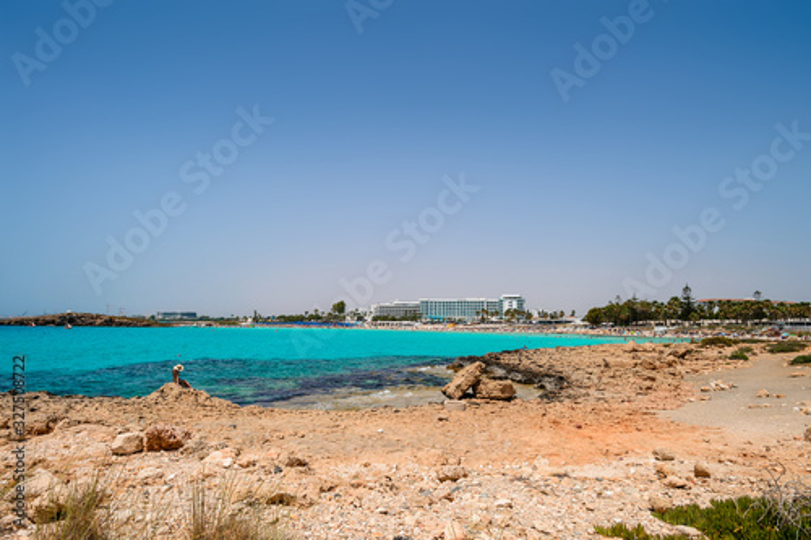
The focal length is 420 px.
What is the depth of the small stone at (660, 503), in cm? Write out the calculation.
Edges: (648, 500), (673, 505)
Actual size ≈ 37.0 cm
Apparent size = √((673 - 648)² + (505 - 500)²) = 25 px
Depth = focal length · actual size / apparent size = 420 · 37.0 / 25 = 621.6 cm
